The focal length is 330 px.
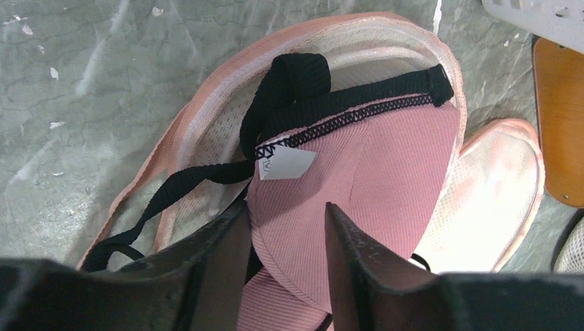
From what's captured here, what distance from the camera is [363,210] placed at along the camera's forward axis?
0.177m

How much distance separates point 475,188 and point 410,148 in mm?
135

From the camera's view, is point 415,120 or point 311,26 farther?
point 415,120

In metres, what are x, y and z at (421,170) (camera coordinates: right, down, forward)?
(0.072, 0.003, 0.178)

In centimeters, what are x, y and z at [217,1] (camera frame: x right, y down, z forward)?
(-3.2, -7.1, 14.2)

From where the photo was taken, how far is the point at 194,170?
0.139 m

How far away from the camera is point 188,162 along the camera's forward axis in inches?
5.64

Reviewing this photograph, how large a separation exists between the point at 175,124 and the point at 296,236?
78 mm

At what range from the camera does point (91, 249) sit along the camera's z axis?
156mm

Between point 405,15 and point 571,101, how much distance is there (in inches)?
6.37

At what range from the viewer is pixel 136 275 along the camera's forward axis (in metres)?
0.068

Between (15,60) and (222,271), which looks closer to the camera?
(222,271)

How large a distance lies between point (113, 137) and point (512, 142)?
28.8 cm

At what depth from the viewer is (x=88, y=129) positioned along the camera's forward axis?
141mm

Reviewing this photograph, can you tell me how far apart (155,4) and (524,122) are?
276 millimetres

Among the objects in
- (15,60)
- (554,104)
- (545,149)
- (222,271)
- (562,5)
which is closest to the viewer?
(222,271)

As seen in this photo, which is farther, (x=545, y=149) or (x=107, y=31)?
(x=545, y=149)

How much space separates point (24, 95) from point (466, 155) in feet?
0.846

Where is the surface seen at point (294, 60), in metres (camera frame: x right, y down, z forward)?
(0.001, -0.040, 0.126)

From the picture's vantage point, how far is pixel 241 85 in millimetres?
137

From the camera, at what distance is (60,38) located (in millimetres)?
126

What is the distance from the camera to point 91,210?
154 mm

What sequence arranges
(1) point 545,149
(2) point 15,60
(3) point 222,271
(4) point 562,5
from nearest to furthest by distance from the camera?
(3) point 222,271
(2) point 15,60
(4) point 562,5
(1) point 545,149
